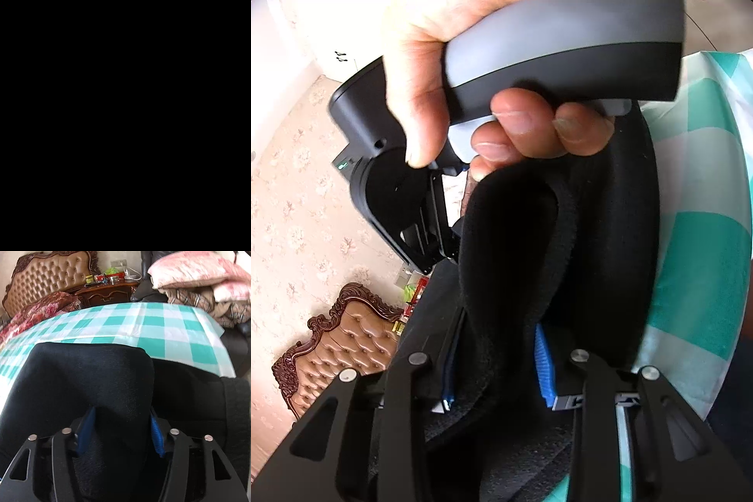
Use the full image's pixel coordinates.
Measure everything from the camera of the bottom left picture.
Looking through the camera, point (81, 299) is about 88.4 cm away.
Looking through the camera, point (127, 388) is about 11.1 cm away.
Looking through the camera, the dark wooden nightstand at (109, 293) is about 84.1 cm away.
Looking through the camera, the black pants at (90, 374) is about 12.8 cm away.
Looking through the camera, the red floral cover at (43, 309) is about 78.3 cm away.
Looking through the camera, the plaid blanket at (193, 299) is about 43.7 cm away.
